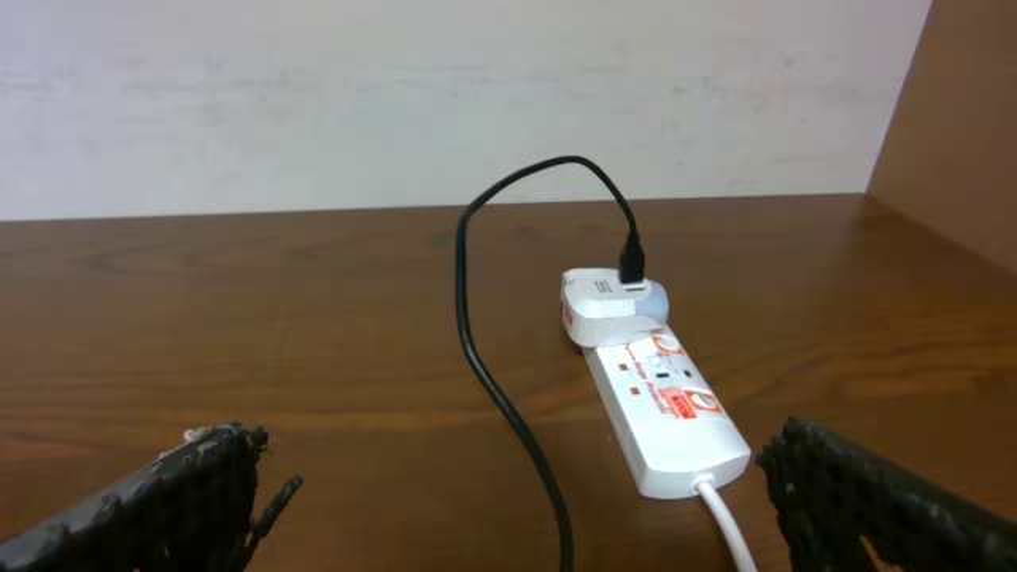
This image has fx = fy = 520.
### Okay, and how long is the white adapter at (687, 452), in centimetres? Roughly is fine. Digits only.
15

